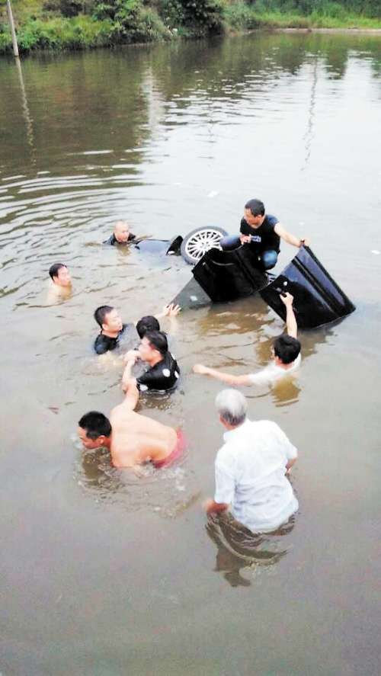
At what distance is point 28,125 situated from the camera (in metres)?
16.3

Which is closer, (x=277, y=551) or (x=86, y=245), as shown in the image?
(x=277, y=551)

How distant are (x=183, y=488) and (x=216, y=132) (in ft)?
45.5

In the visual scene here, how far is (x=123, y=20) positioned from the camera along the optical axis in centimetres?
3866

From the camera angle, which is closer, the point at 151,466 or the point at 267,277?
the point at 151,466

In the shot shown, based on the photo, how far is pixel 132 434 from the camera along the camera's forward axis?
4449mm

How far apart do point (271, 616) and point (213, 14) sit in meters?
52.7

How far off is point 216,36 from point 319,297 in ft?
162

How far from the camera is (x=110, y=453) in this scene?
464 cm

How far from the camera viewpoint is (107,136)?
604 inches

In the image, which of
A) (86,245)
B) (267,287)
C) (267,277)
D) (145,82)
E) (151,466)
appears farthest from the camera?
(145,82)

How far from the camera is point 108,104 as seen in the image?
19.1 metres

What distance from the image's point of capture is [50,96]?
67.7 ft

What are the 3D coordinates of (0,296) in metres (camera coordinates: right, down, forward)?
(-2.86, -0.63, 7.70)

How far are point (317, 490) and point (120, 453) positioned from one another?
1705 mm

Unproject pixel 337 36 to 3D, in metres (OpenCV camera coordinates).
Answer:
(12.79, -26.30, 44.56)

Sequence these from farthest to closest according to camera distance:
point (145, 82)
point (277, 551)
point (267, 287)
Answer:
point (145, 82) → point (267, 287) → point (277, 551)

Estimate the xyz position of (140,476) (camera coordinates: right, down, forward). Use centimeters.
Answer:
(-44, 122, 450)

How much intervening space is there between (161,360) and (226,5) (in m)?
55.1

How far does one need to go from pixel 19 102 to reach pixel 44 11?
25.5 metres

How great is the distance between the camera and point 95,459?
15.7ft

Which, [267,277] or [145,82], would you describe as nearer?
[267,277]

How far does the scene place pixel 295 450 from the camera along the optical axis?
12.3 feet
